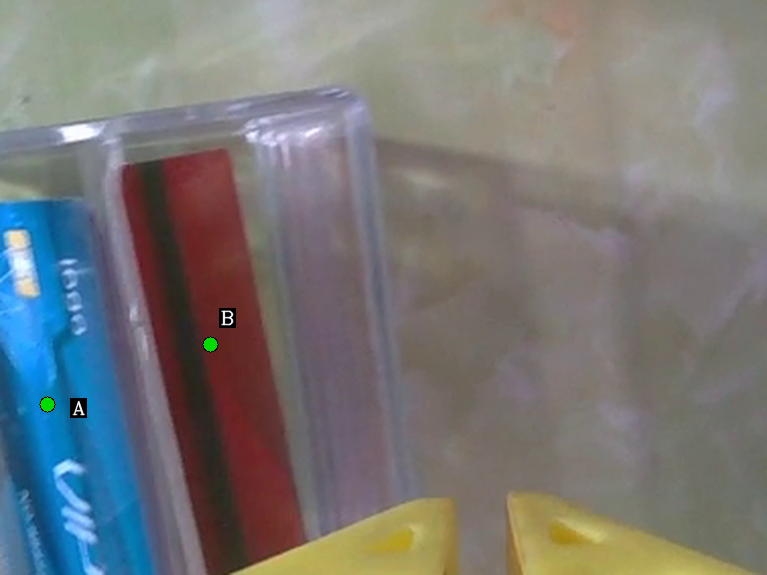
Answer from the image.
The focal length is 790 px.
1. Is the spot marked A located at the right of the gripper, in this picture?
No.
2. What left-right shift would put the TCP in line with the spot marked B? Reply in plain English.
The side-to-side move that centers the gripper on the spot marked B is 3.9 centimetres to the left.
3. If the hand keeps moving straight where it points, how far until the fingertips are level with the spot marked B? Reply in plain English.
The approach-axis offset between the TCP and the spot marked B is 2.7 centimetres.
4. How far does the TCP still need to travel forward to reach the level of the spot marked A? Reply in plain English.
Along where the gripper points, the separation between its tips and the spot marked A is 3.6 centimetres.
